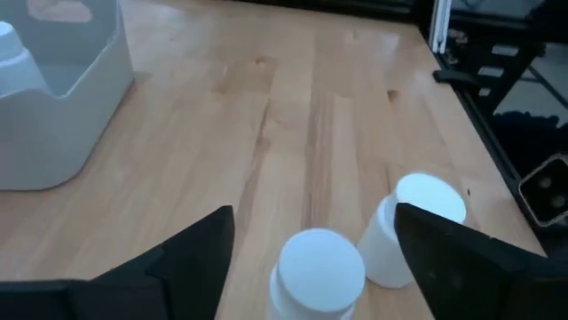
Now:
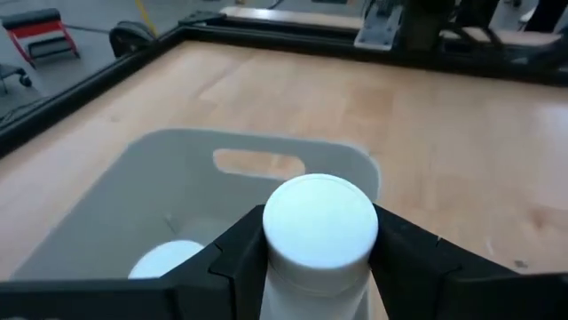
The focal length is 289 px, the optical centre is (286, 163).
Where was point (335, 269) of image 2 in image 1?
out of view
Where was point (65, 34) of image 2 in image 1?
out of view
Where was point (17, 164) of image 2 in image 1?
out of view
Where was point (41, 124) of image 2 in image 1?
out of view
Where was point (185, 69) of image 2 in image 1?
out of view
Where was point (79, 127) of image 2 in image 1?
out of view
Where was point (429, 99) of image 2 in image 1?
[224, 14]
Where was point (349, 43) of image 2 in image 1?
out of view
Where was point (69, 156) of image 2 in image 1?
out of view
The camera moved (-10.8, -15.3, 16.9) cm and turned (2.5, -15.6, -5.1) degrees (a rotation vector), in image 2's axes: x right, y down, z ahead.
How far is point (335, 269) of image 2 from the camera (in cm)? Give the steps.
Match in image 1: out of view, so can't triangulate
Estimated depth ≈ 7.5 cm
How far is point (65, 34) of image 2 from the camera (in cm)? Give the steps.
Match in image 1: out of view, so can't triangulate
Estimated depth ≈ 247.7 cm
